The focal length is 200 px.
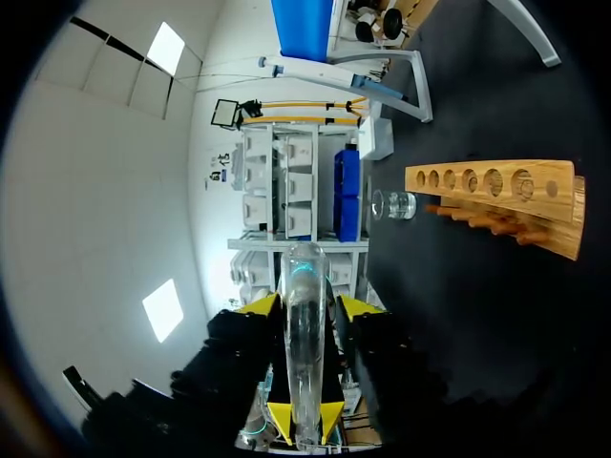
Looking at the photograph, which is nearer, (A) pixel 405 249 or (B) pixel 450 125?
(B) pixel 450 125

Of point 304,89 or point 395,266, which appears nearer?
point 395,266

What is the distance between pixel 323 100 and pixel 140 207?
93.43 inches

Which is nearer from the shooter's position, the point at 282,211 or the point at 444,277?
the point at 444,277

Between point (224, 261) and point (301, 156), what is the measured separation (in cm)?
175.0

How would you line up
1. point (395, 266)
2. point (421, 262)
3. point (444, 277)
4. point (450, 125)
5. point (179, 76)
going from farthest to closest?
point (179, 76) → point (395, 266) → point (421, 262) → point (444, 277) → point (450, 125)

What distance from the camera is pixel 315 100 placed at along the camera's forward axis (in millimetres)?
2122

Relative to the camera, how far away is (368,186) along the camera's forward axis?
211.0cm

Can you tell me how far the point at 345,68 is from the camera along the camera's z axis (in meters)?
2.025

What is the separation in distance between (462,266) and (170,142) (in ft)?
8.836

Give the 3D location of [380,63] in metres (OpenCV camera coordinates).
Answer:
(0.967, -2.182, 1.983)

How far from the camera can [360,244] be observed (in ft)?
6.281

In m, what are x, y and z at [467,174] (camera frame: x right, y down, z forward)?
(0.143, -0.044, 0.138)

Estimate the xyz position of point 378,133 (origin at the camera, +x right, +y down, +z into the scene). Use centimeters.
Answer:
(18.2, -23.8, 47.3)

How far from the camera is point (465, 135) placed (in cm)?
20.5

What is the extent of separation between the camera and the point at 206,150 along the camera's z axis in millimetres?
2262

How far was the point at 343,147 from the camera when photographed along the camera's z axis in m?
2.239

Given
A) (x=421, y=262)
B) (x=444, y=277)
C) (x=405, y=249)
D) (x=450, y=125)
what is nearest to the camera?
(x=450, y=125)

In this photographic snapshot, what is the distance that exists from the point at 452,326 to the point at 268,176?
1.769 meters

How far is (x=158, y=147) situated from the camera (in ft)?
5.449

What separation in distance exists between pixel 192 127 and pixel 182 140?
265mm

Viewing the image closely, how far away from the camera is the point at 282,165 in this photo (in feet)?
5.719

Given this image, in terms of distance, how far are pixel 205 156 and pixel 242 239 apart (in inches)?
48.53
